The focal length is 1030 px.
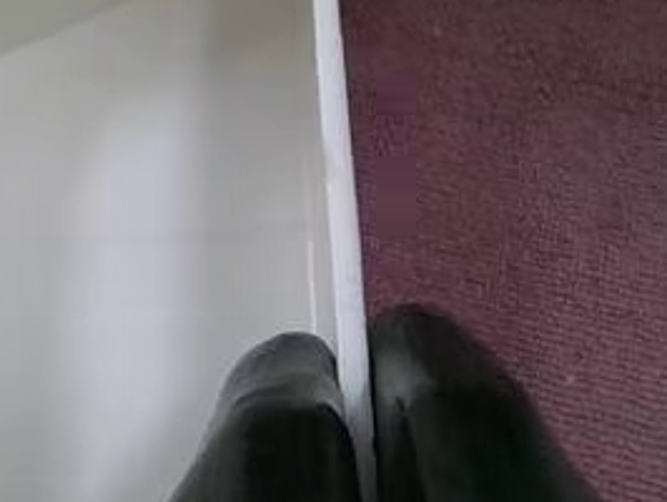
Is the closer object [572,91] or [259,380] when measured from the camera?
[259,380]

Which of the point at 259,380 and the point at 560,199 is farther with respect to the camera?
the point at 560,199

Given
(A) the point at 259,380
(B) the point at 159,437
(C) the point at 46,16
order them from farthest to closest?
(C) the point at 46,16, (B) the point at 159,437, (A) the point at 259,380

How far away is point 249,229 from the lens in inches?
5.83

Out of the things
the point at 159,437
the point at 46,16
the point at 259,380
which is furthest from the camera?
the point at 46,16

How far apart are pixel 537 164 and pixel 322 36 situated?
43 millimetres

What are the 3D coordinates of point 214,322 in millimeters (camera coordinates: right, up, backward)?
(-17, -10, -140)

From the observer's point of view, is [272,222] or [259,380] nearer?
[259,380]

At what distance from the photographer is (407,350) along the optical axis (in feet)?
0.27

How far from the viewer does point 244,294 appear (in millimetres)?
142

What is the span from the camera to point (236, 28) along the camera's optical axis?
0.552 ft

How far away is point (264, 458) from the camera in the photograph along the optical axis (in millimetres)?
70

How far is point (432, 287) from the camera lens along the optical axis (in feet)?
0.45

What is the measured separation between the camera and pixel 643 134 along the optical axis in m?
0.15

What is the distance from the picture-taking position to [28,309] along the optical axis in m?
0.14

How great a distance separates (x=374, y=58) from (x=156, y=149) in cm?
3.6

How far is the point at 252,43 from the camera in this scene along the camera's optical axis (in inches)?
6.54

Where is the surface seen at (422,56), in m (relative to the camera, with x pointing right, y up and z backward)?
(0.013, 0.029, -0.156)

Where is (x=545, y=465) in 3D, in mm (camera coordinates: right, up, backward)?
(14, -14, -69)

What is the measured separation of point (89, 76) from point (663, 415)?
103 millimetres

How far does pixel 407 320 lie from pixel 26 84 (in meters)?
0.10

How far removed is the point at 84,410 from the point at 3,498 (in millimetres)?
15
